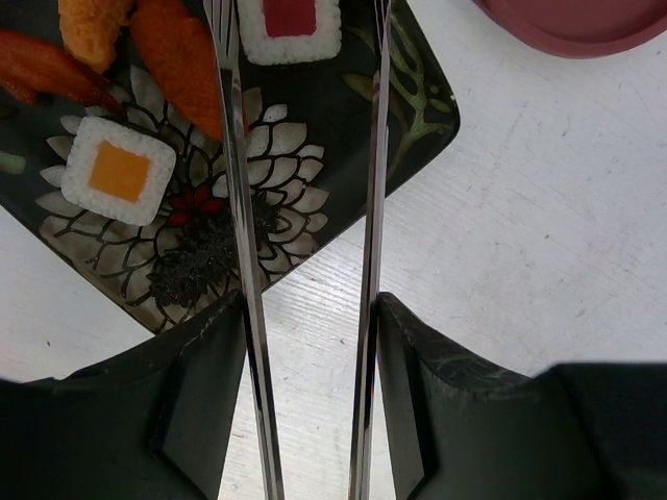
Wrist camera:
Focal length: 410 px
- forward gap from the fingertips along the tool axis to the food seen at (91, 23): 9 cm
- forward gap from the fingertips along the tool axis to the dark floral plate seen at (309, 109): 10 cm
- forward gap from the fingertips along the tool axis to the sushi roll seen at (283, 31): 10 cm
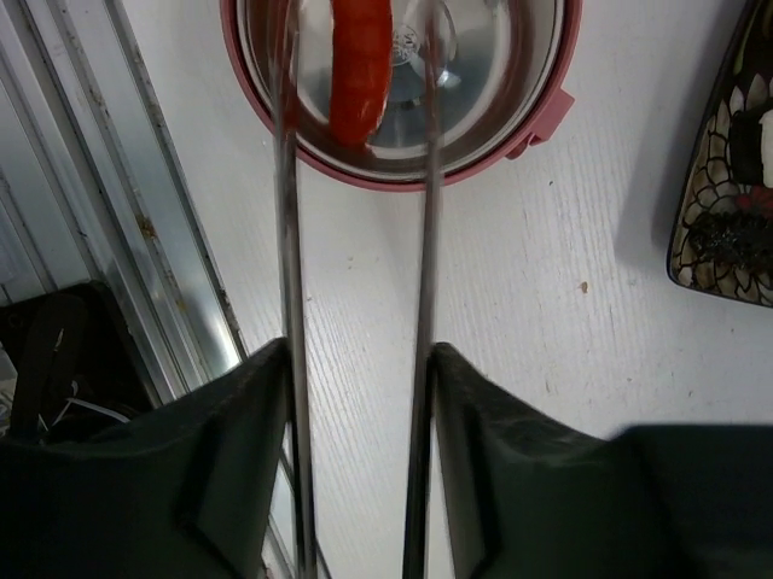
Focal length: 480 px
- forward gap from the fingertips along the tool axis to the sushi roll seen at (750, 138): 14 cm
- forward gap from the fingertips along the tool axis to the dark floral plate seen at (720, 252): 10 cm
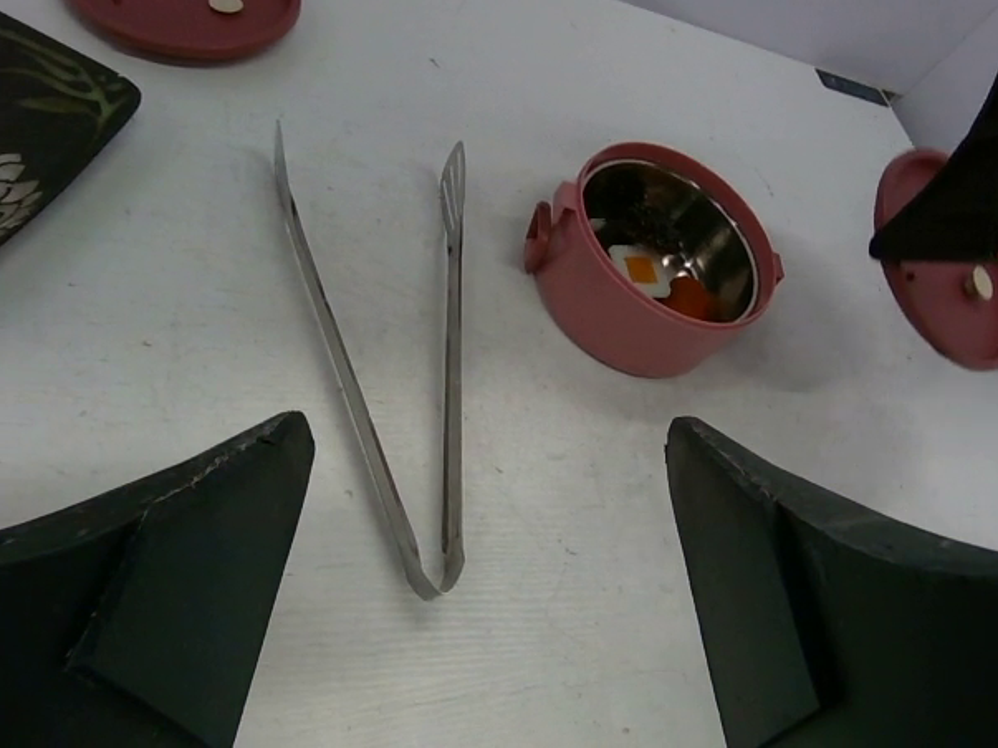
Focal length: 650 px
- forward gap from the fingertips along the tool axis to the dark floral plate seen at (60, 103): 24 cm
